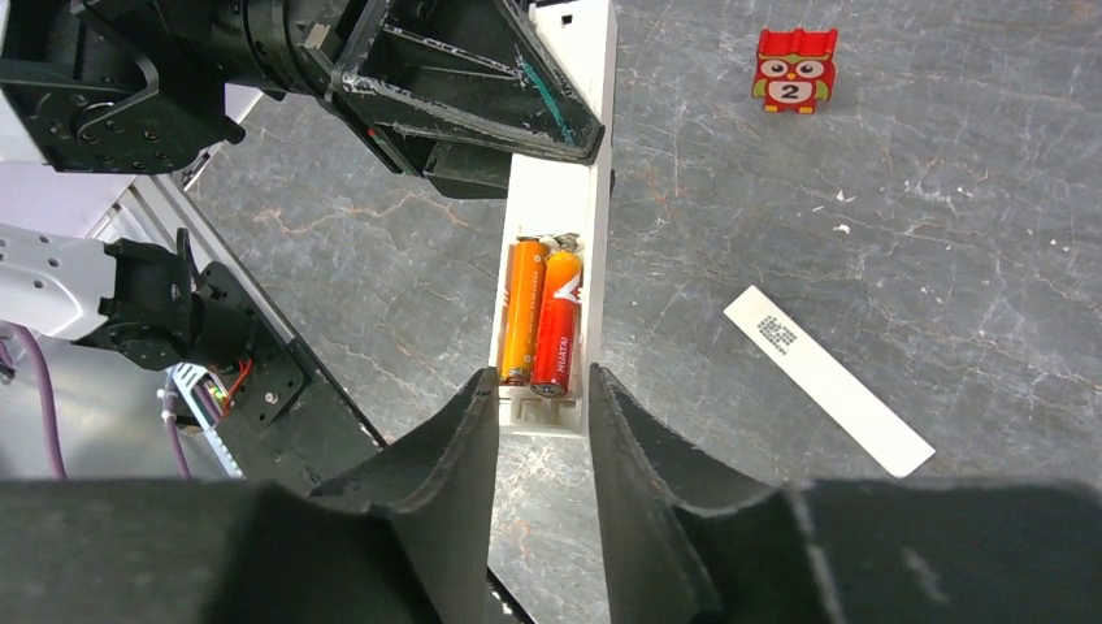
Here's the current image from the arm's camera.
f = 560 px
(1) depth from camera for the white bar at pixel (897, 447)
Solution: It's roughly 34.5 centimeters from the lens.
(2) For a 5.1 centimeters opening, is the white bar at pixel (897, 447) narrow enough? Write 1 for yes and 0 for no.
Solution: 1
